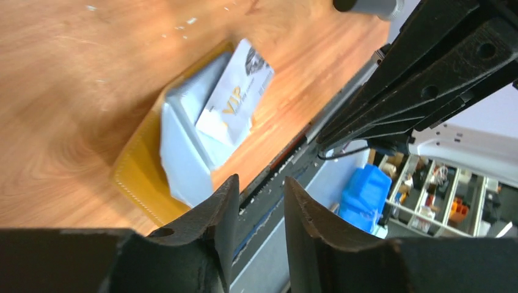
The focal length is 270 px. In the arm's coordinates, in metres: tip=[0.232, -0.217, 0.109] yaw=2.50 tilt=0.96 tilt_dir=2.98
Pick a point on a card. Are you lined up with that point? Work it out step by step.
Card: pixel (223, 120)
Spot straight below the gripper: (170, 137)
Error right in the picture ≈ 0.060 m
Error up in the picture ≈ -0.009 m (measured parallel to the ground, though from here the point appears above the landing spot)
Picture right, in the arm's axes = (cos(yaw), sin(yaw)) = (cos(2.50), sin(2.50)) = (-0.801, 0.598)
Picture up, in the arm's axes = (-sin(yaw), cos(yaw)) = (-0.598, -0.801)
Move = error right × picture right + error up × picture up = 0.060 × (-0.801, 0.598) + (-0.009) × (-0.598, -0.801) = (-0.043, 0.043) m
Target = tip + move = (0.232, -0.217) + (-0.043, 0.043) = (0.189, -0.174) m
Length of the move = √((-0.043)² + 0.043²) = 0.061 m
Lined up (within 0.02 m)? 0.061 ≥ 0.02, so no
